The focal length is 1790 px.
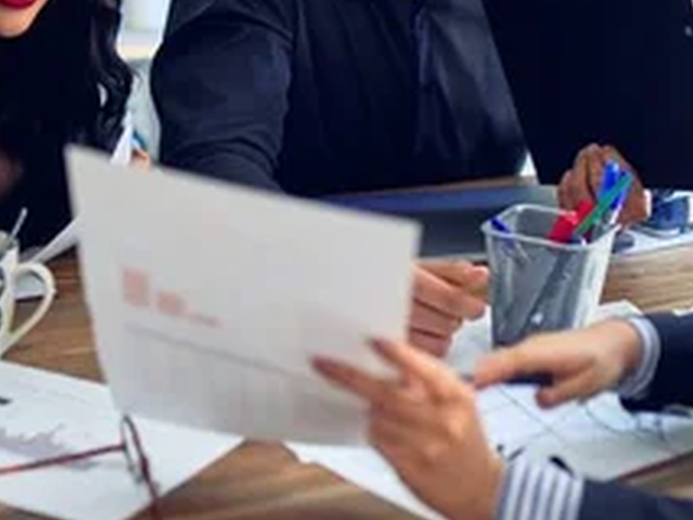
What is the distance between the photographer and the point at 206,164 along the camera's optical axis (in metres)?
1.81

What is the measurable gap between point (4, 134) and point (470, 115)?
0.63 meters

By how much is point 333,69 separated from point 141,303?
1135 mm

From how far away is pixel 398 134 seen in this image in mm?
2185

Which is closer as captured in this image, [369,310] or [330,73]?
[369,310]

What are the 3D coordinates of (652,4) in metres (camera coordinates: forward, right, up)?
(1.64, 0.28, 0.24)

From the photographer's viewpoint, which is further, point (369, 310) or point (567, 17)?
point (567, 17)

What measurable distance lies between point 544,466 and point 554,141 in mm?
802

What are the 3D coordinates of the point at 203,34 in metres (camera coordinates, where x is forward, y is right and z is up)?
(2.04, -0.16, 0.26)

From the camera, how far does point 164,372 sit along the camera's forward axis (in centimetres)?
108

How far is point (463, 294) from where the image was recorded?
4.66 ft

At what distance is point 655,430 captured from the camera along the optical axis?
51.7 inches

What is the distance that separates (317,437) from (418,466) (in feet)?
0.24

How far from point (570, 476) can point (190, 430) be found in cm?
31

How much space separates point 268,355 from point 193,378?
7cm

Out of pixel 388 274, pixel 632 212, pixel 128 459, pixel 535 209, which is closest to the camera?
pixel 388 274

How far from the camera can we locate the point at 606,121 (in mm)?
1762

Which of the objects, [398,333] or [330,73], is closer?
[398,333]

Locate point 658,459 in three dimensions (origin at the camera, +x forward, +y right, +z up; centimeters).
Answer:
(126, 22, -14)

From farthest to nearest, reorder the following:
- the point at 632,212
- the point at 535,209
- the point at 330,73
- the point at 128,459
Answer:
the point at 330,73 > the point at 632,212 > the point at 535,209 > the point at 128,459

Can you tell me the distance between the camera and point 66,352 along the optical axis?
141 cm

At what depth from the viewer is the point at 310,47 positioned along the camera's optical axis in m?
2.13

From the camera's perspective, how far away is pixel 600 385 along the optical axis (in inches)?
50.4
